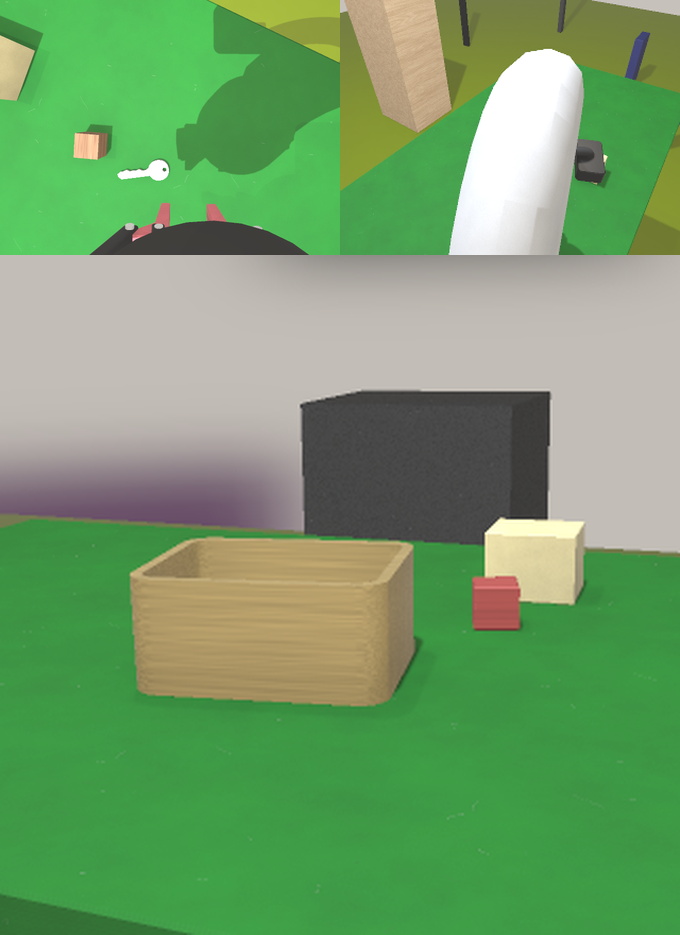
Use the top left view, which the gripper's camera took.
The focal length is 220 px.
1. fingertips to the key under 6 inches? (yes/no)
yes
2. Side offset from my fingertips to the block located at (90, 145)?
3 inches to the left
